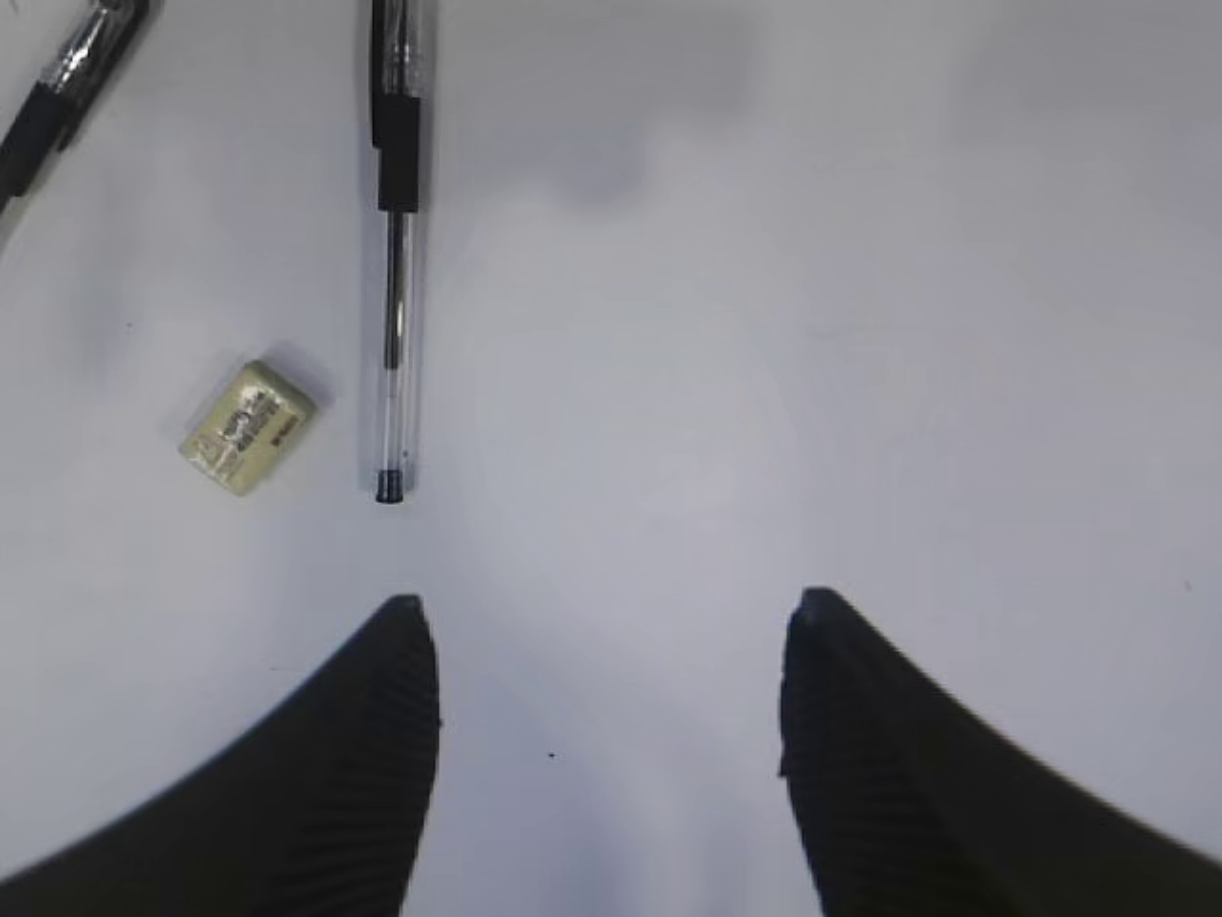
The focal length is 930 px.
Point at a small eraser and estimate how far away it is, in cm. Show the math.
Location: (260, 415)
Opposite edges: (212, 477), (286, 383)
Size in pixels = sqrt((286 - 212)^2 + (477 - 383)^2) = 120 px
Actual size: about 3.4 cm
Distance = focal length * actual size / size in pixels = 930 * 3.4 / 120 = 26.4 cm
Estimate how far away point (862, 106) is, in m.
0.26
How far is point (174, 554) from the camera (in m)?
0.28
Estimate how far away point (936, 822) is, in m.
0.07
